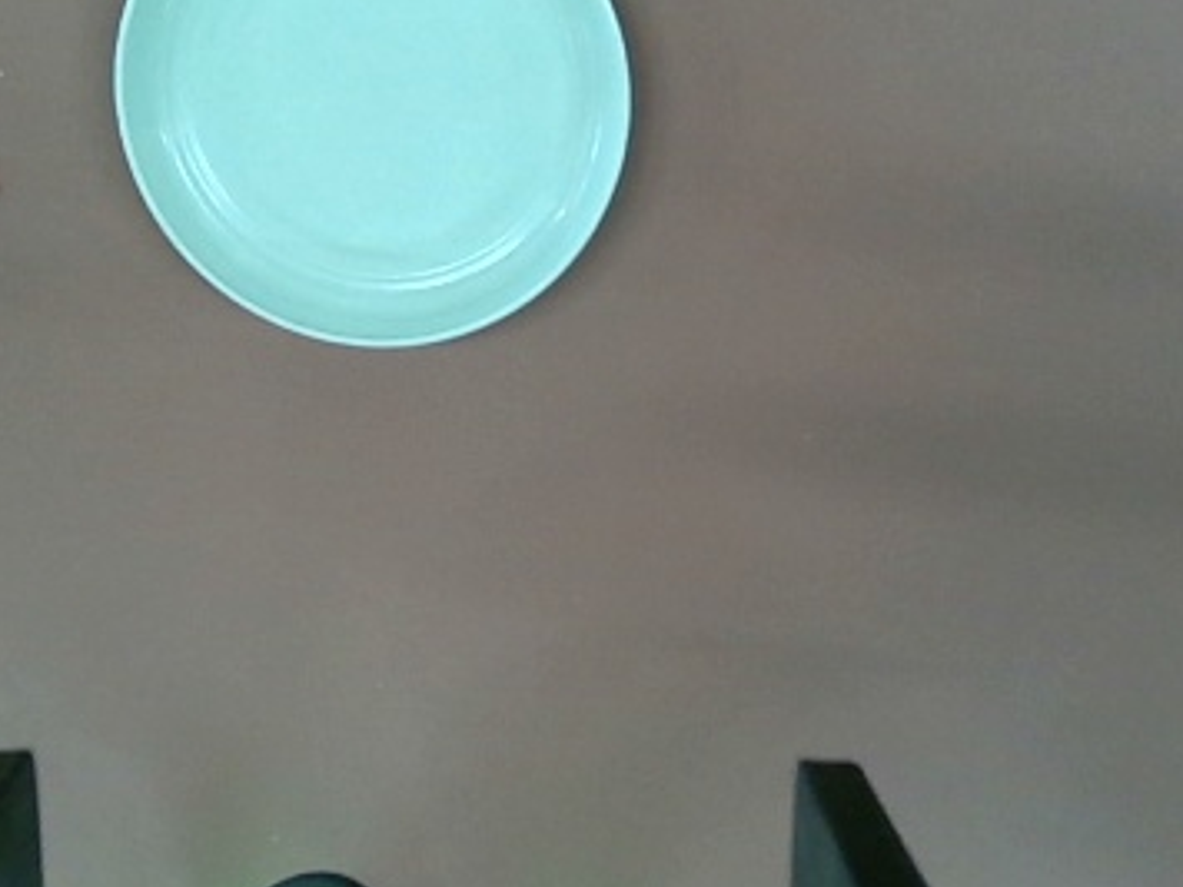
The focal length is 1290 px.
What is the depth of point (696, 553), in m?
0.586
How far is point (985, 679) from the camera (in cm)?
60.1
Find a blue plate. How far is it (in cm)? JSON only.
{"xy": [377, 81], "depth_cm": 51.2}
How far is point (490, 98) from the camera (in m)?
0.511
